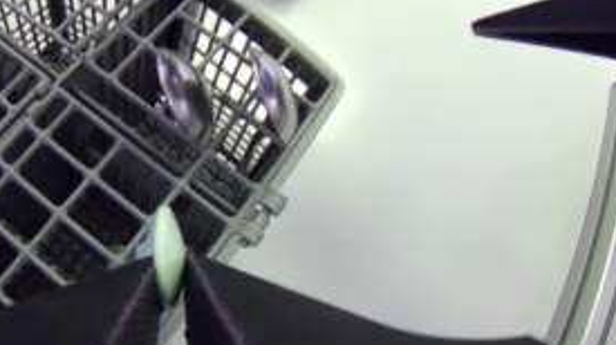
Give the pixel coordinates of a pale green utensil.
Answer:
[173, 243]

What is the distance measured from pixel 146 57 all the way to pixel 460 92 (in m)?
0.254

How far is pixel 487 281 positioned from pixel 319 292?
118 mm

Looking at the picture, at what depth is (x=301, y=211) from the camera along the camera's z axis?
284mm

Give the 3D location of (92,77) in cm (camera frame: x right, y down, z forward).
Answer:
(-6.6, -3.0, 14.6)

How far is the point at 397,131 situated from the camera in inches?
12.69

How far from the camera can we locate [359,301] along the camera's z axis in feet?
0.915

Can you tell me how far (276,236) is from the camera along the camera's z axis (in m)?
0.274

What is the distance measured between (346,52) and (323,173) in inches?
3.42

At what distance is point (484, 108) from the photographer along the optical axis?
35.5cm

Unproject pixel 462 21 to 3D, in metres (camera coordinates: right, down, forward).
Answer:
(0.127, -0.114, 0.379)

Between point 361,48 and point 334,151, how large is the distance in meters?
0.080

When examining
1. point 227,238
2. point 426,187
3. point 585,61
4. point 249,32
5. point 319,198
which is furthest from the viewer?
point 585,61

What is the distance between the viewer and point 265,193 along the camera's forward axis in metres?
0.147

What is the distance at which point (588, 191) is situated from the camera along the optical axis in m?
0.370

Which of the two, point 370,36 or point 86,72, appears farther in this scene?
point 370,36

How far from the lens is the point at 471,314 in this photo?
30.1 centimetres

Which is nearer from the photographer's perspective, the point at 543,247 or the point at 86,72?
the point at 86,72
